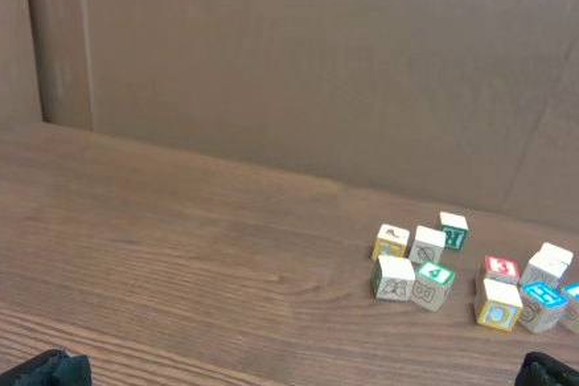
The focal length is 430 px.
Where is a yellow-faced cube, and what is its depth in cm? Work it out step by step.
Position in the image: (497, 304)
Edge pixels: (493, 326), (503, 283)
Span in pixels = √((503 − 493)² + (326 − 283)²) = 44 px
True span ≈ 4.1 cm
Depth = focal length × true span / span in pixels = 430 × 4.1 / 44 = 40.1 cm
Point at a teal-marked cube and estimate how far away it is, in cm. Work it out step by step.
Position in the image: (452, 222)
Edge pixels: (454, 214), (454, 249)
Span in pixels = 249 − 214 = 35 px
True span ≈ 4.0 cm
Depth = focal length × true span / span in pixels = 430 × 4.0 / 35 = 49.1 cm
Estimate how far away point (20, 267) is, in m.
0.375
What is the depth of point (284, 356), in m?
0.325
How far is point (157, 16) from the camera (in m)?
0.628
